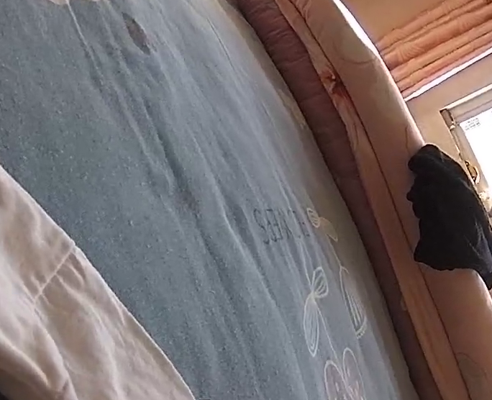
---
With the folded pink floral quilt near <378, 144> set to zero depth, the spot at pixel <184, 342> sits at -67 cm.
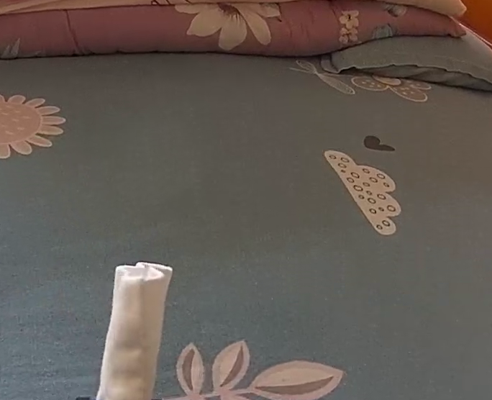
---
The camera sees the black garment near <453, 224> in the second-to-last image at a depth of 82 cm.
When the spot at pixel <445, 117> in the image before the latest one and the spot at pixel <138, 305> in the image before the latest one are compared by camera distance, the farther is the spot at pixel <445, 117> in the image before the latest one.
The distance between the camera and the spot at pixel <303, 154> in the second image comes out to 59 cm.
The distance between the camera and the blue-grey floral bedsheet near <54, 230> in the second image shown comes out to 42 cm.
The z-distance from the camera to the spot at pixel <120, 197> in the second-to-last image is 25 cm.
